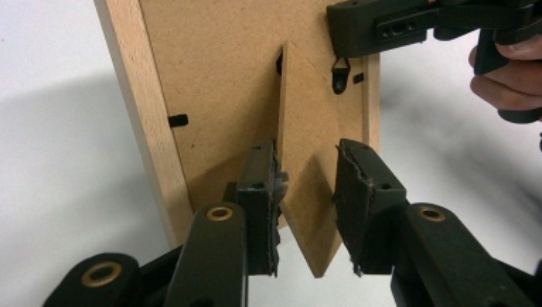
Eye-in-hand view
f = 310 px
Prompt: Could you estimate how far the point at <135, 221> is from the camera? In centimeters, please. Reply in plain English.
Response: The distance from the camera to the point at <135, 221> is 14.9 centimeters.

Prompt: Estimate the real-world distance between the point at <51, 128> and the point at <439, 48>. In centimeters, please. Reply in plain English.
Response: As the crow flies, the point at <51, 128> to the point at <439, 48> is 34.5 centimeters.

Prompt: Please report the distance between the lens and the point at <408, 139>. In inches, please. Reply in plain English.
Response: The point at <408, 139> lies at roughly 9.2 inches from the camera.

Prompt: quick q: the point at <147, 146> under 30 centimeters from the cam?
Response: yep

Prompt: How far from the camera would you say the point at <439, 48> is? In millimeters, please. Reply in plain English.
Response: The camera is separated from the point at <439, 48> by 318 millimeters.

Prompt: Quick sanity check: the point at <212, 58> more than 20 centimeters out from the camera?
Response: nope

